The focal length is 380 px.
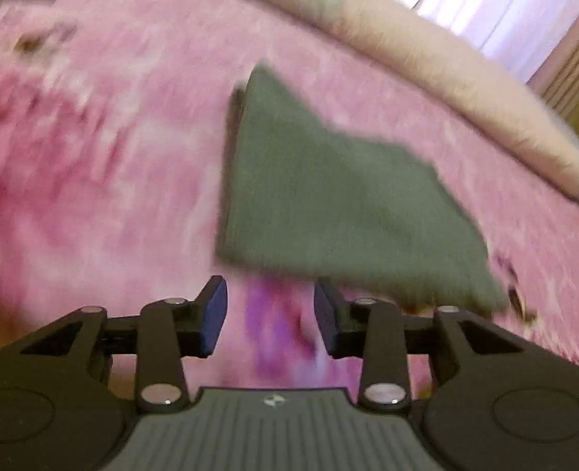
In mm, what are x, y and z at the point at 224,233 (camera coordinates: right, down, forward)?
(-44, -1, 259)

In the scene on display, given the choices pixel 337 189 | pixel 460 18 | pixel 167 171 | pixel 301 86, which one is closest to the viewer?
pixel 167 171

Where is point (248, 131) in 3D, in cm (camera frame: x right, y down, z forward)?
(-3.6, -9.1, 32.7)

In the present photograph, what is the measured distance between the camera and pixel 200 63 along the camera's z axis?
408mm

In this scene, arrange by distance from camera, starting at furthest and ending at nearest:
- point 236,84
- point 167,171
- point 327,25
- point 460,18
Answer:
point 460,18, point 327,25, point 236,84, point 167,171

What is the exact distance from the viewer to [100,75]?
31.3 cm

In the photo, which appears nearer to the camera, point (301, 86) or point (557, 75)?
point (301, 86)

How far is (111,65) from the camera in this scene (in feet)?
1.083

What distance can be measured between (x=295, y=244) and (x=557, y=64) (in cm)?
204.1

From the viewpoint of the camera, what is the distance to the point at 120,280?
0.207 metres

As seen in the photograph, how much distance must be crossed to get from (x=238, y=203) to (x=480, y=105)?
0.723 m

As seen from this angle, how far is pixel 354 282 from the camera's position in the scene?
0.939 feet

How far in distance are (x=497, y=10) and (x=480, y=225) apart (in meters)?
1.545

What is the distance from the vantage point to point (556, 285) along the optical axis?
500mm

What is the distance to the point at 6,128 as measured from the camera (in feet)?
0.725

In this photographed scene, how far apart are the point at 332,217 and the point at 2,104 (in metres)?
0.297

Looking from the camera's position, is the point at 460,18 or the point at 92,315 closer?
the point at 92,315

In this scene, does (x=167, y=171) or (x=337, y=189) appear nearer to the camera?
(x=167, y=171)

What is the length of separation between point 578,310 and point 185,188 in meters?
0.612

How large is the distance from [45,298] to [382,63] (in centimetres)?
74.3

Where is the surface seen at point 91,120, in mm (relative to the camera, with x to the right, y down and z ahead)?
(-162, -91, 271)

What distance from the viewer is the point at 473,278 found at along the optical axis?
0.367 metres

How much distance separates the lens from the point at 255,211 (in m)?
0.284
